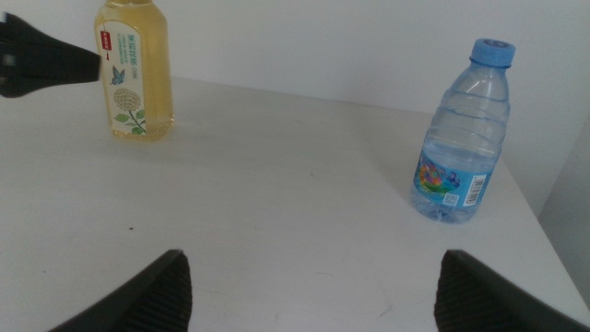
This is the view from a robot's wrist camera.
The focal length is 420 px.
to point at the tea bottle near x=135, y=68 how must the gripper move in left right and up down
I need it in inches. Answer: 6.5 inches to the left, then 0.7 inches up
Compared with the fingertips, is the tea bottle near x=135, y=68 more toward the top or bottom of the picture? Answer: top
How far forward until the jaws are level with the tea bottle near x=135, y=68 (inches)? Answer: ~12.7 inches
